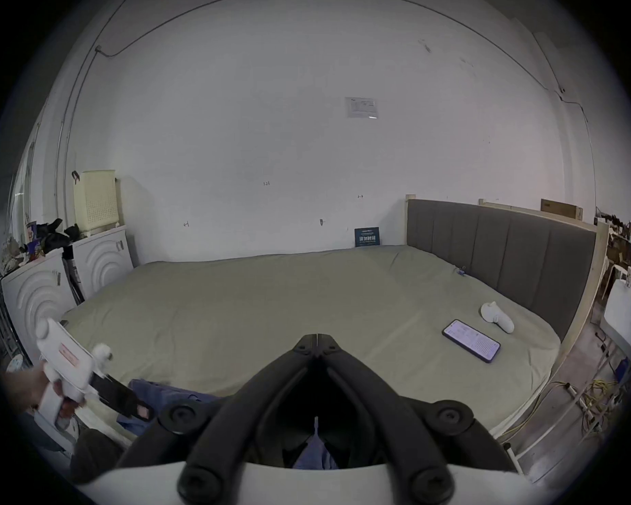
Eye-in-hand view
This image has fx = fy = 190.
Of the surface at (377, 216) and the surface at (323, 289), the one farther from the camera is the surface at (377, 216).
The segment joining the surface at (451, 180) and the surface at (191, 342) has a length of 1803 mm.
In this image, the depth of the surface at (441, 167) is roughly 1179 mm.
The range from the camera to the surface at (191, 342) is 435 mm.
